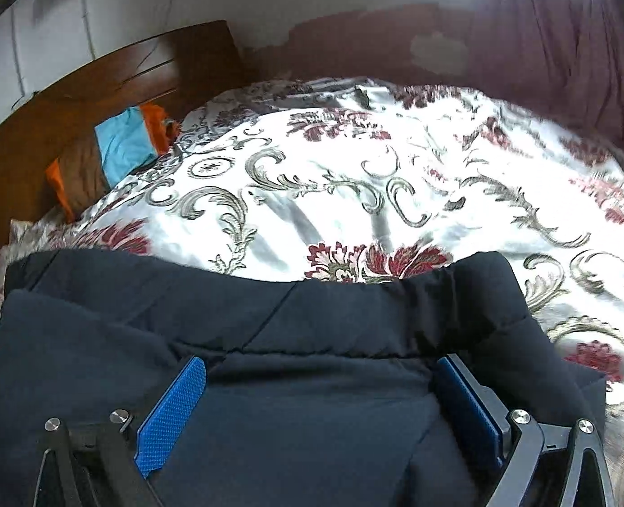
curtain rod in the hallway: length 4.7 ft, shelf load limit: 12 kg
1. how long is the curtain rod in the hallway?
4.7 ft long
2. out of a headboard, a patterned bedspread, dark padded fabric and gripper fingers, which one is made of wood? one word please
headboard
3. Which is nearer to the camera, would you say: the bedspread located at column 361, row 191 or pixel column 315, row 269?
pixel column 315, row 269
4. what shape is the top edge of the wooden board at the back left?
a gentle curve
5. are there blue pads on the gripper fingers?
yes, both fingers have blue pads.
